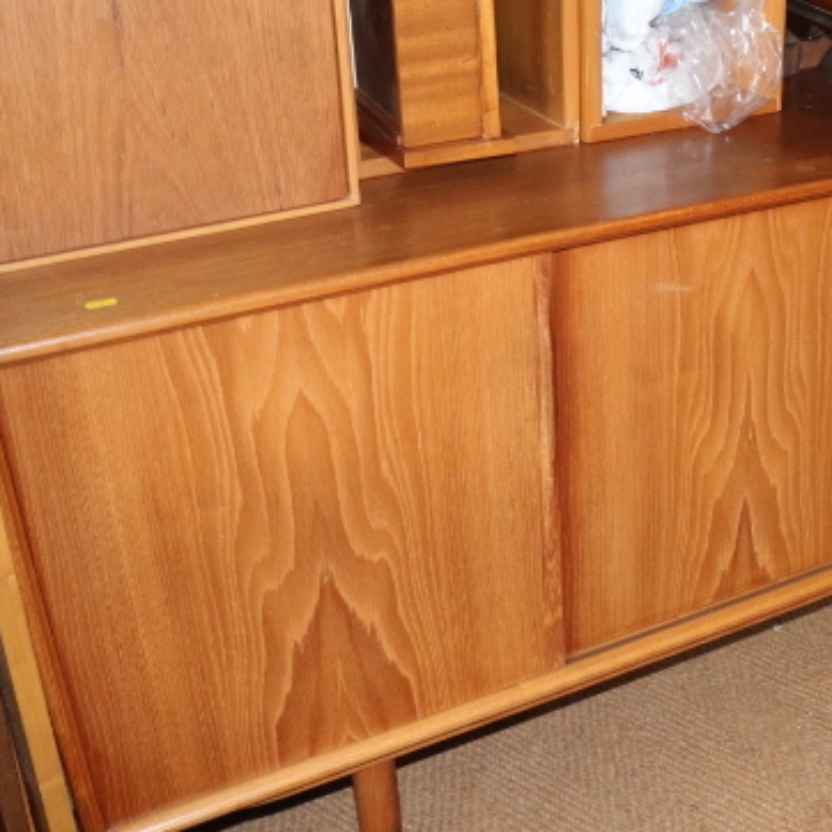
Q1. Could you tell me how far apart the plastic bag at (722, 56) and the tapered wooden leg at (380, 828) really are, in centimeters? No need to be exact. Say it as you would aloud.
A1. ninety-seven centimetres

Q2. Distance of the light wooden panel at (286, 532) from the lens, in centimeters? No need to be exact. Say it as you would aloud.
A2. two hundred twenty-six centimetres

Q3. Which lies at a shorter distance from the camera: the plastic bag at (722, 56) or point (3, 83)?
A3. point (3, 83)

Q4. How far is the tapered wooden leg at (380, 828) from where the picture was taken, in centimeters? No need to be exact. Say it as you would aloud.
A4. two hundred fifty-eight centimetres

